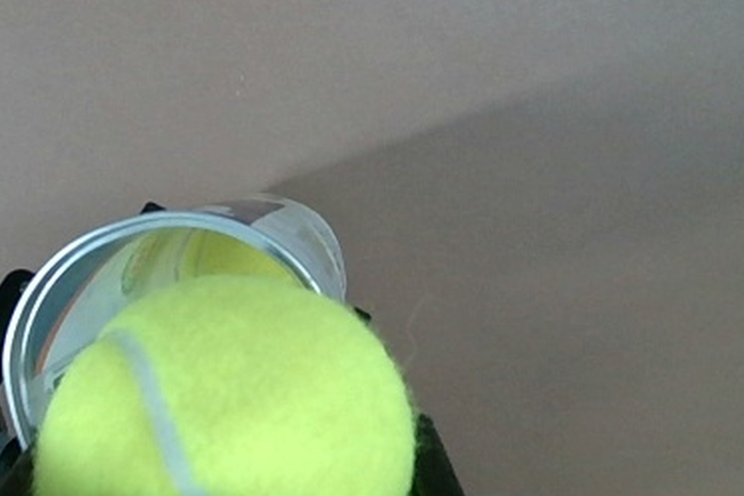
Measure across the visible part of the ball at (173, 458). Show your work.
Actual size ≈ 6.4 cm
Edges: (34, 458), (412, 458)
Size in pixels = 412 − 34 = 378 px
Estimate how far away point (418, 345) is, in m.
0.38
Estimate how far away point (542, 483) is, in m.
0.39
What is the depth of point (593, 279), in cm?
37.1
